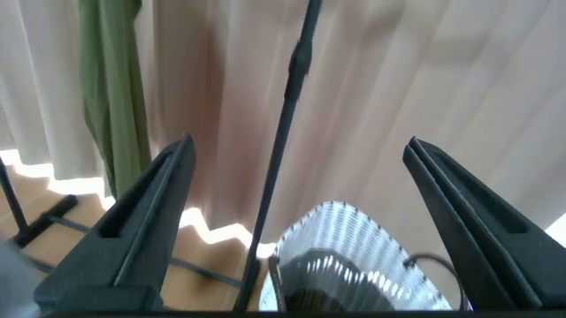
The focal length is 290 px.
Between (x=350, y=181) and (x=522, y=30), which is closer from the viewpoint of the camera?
(x=522, y=30)

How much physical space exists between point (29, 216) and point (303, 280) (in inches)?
33.00

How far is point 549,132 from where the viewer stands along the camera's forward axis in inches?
26.83

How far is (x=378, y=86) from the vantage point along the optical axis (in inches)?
26.38

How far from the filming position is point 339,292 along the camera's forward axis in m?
0.74

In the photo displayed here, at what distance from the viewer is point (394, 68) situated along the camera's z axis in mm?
641

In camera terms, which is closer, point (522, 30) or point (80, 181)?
point (522, 30)

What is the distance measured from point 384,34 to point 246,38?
0.959ft

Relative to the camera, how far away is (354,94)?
0.69 metres

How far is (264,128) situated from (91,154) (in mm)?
629

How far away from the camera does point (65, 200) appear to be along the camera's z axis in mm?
922

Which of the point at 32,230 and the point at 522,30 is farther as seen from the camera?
the point at 32,230

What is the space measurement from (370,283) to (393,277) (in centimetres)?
8.1

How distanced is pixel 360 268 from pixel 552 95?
587mm

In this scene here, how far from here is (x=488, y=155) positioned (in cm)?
75.8

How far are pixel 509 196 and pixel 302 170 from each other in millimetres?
585

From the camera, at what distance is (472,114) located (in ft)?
2.28

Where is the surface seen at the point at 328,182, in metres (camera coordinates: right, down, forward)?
(0.144, 0.071, 0.870)

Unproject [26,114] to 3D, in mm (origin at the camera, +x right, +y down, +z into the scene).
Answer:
(-716, -126, 800)

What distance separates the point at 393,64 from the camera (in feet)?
2.08

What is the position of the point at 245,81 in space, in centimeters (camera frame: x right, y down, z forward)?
(-8.5, -18.5, 68.9)
